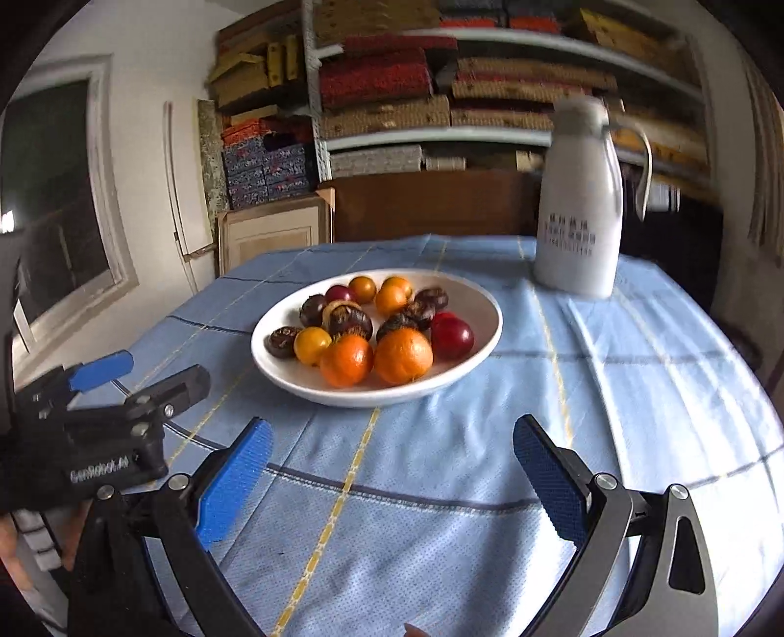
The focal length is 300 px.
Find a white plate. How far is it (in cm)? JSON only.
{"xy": [472, 302], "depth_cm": 34.4}
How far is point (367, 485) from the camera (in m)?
0.186
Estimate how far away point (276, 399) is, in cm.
26.5
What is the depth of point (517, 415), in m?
0.225
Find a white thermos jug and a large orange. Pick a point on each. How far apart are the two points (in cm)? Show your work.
White thermos jug: pixel (581, 204), depth ~ 32.8 cm
Large orange: pixel (404, 355), depth ~ 23.1 cm
Gap in the image plane ~ 31.5 cm
Depth gap = 32.8 - 23.1 = 9.7 cm
Total distance = sqrt(gap in the image plane**2 + depth gap**2) = sqrt(31.5**2 + 9.7**2) = 33.0 cm
